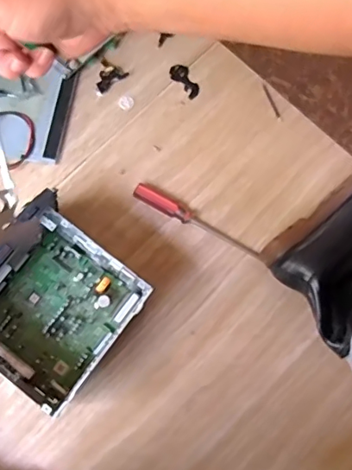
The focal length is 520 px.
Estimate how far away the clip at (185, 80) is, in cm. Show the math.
Opposite edges: (170, 66), (197, 96)
Physical size ≈ 5.9 cm
Size in the image = √((197 − 170)² + (96 − 66)²) = 40 px
Distance = focal length × physical size ÷ size in the image = 520 × 5.9 ÷ 40 = 76.7 cm
